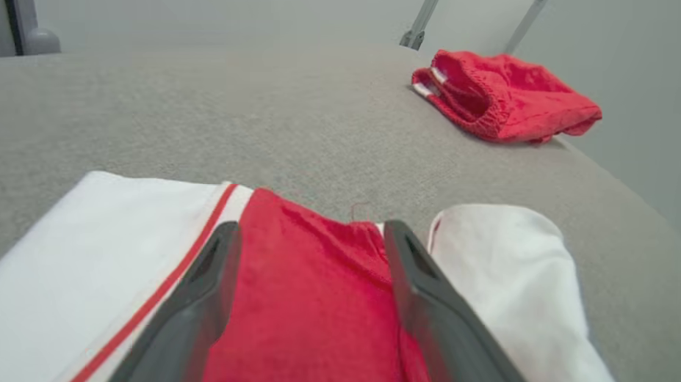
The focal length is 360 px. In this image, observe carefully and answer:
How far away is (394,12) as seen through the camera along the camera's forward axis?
100.7 cm

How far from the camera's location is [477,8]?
1.09 metres

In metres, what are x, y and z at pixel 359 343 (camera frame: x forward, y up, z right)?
(0.141, -0.059, 0.007)

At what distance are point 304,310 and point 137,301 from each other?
60mm

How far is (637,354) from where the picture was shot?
23.9cm

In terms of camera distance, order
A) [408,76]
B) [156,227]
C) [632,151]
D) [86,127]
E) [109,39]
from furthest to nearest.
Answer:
1. [632,151]
2. [109,39]
3. [408,76]
4. [86,127]
5. [156,227]

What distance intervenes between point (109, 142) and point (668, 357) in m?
0.37

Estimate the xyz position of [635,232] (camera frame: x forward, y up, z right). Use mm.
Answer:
(373, -41, 294)

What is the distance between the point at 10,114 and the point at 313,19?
73.9cm

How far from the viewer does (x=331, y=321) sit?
144 millimetres

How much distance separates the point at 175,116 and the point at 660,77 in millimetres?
984

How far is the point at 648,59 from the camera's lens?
0.79 meters

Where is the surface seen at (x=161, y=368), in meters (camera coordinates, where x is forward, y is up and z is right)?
(0.061, -0.031, -0.031)

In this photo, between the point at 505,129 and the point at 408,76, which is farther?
the point at 408,76

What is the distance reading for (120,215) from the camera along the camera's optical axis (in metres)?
0.14

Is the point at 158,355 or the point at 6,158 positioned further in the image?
the point at 6,158

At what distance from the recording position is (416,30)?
1125mm

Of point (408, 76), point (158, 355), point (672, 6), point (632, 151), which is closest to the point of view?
point (158, 355)

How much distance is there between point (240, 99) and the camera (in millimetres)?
257

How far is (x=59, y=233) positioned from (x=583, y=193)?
0.44 meters

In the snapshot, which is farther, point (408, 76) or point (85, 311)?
point (408, 76)

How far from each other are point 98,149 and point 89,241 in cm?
6.1

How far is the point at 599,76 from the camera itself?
857mm
